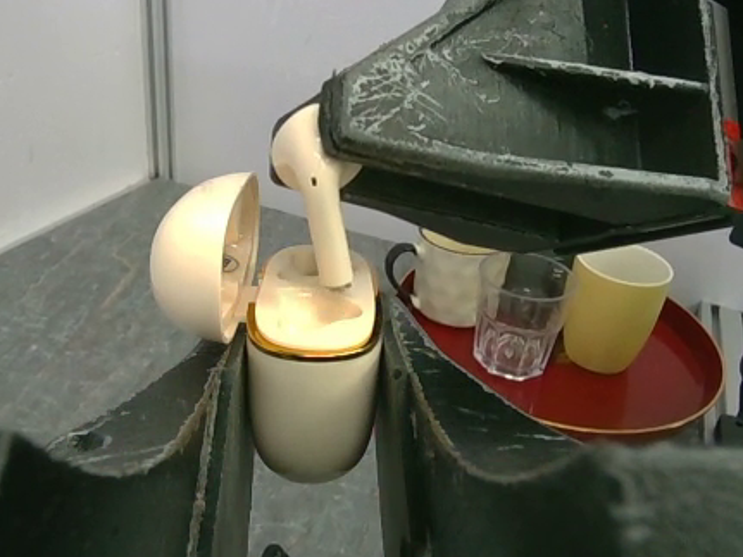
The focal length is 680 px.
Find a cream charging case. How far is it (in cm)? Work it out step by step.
Pixel: (314, 338)
Edges: (198, 186), (368, 440)
Size in the image = sqrt((368 - 198)^2 + (440 - 186)^2) = 306 px
Actual size ≈ 5.1 cm
Depth = focal length * actual size / size in the image = 680 * 5.1 / 306 = 11.3 cm
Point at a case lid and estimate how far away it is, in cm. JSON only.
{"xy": [207, 237], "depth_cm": 10.4}
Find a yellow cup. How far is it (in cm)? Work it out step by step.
Pixel: (621, 292)
Edges: (574, 296), (655, 320)
Size in the image = sqrt((655 - 574)^2 + (320 - 296)^2) = 84 px
Actual size ≈ 7.0 cm
Depth = focal length * actual size / size in the image = 680 * 7.0 / 84 = 56.7 cm
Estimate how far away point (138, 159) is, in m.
0.964
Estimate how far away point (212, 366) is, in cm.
10.4
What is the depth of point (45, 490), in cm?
3.7
